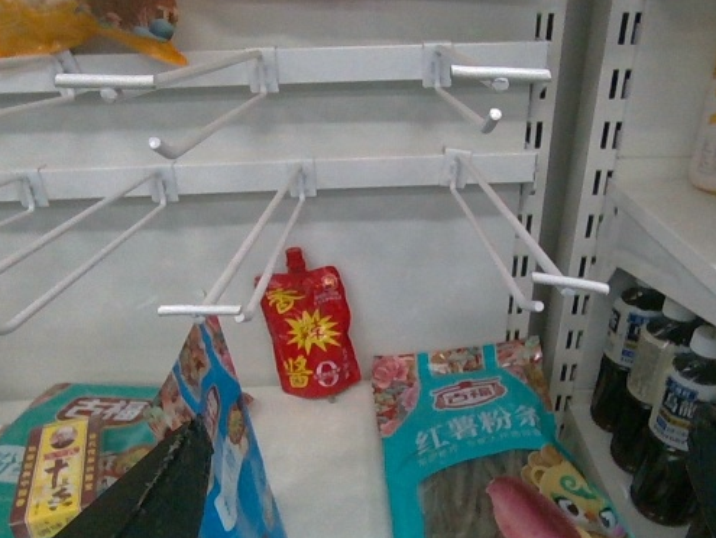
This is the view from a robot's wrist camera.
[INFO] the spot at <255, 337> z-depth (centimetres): 66.9
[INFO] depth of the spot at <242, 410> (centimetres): 44.6
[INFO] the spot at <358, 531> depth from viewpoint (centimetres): 48.9
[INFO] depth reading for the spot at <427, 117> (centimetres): 56.1
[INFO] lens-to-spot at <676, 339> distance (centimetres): 52.3
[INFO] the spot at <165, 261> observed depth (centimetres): 62.0
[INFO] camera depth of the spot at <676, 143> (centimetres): 57.5
